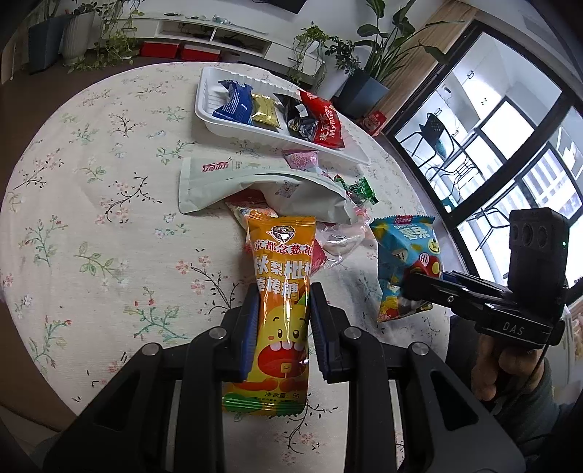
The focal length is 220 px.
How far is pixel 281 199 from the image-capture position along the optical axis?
22.4 centimetres

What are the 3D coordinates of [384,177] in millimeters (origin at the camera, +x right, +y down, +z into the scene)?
(212, -112, 434)

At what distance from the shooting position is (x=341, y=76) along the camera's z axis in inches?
87.99

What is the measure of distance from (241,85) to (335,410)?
1.521ft

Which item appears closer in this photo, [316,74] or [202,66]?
[202,66]

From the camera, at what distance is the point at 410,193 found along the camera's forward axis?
1.522 ft

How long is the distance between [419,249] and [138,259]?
0.754 feet

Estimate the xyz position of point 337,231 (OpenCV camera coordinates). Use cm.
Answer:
(6.2, 0.1, 25.8)

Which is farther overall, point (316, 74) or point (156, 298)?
point (316, 74)

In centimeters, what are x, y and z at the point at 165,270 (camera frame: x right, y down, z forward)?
(-9.9, 3.3, 16.6)

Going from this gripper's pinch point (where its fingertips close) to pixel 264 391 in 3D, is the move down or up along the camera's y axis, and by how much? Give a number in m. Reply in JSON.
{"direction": "down", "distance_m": 0.046}

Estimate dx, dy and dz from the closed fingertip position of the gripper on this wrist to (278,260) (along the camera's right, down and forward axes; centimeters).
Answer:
(-0.4, -1.6, 1.0)

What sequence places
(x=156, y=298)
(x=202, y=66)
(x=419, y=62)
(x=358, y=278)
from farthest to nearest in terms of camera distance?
(x=419, y=62) → (x=202, y=66) → (x=358, y=278) → (x=156, y=298)

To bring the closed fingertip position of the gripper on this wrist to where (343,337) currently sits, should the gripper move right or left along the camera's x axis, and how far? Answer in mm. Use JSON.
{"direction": "right", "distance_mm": 23}

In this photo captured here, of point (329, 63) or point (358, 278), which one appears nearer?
point (358, 278)

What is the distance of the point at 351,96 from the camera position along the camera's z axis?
2.470 m

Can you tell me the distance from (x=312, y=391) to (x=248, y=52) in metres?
2.715

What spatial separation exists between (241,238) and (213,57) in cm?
261.6

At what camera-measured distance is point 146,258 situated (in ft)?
0.533

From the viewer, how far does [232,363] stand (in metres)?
0.068

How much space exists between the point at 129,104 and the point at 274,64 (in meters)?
2.579

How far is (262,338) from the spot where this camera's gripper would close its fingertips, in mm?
33

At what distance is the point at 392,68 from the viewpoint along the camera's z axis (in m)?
2.128

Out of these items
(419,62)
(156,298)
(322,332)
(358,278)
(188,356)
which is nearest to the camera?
(188,356)

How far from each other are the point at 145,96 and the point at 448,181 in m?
3.620

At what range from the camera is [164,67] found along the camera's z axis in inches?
14.02

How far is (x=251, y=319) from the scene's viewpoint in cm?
9.7
